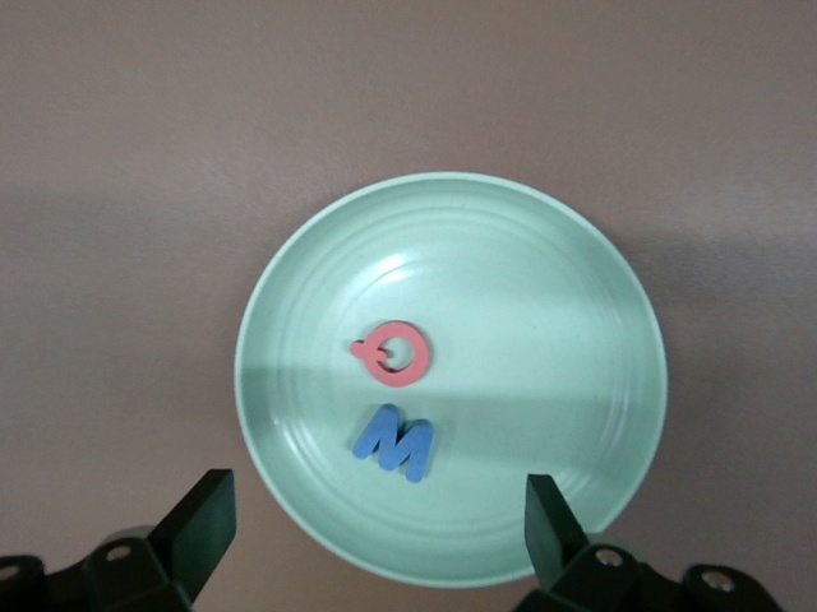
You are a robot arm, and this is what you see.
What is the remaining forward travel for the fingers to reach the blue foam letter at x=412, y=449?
That'd be 8.5 cm.
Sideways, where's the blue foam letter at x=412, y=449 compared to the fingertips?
About 1.0 cm to the right.
